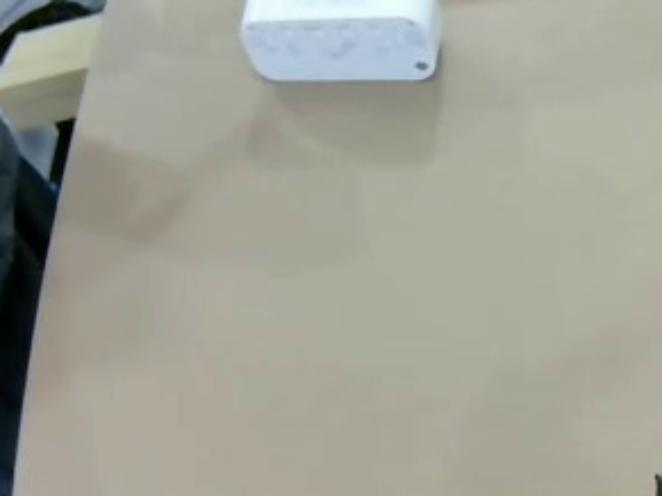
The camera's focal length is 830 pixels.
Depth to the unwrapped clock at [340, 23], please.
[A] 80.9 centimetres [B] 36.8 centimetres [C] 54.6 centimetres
C
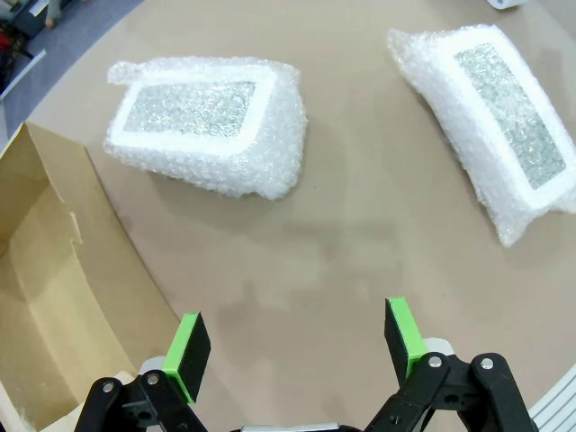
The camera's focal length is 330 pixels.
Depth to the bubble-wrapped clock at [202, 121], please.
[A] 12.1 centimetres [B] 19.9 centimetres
B
